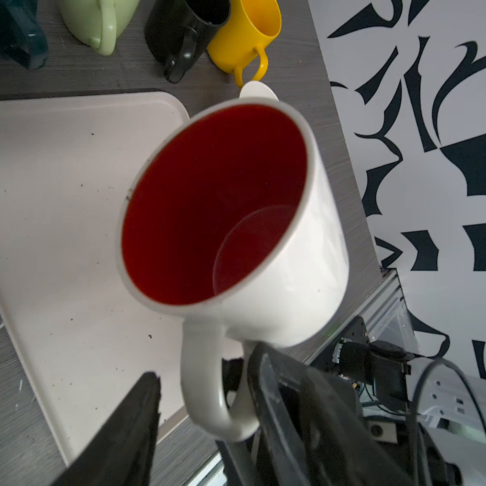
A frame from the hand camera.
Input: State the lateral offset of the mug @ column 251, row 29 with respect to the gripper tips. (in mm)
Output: Right: 37 mm
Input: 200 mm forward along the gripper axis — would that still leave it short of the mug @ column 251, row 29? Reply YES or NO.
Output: YES
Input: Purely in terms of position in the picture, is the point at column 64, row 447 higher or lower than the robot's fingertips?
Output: Lower
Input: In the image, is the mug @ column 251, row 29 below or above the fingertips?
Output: Above
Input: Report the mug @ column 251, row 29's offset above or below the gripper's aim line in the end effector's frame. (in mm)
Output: Up: 153 mm
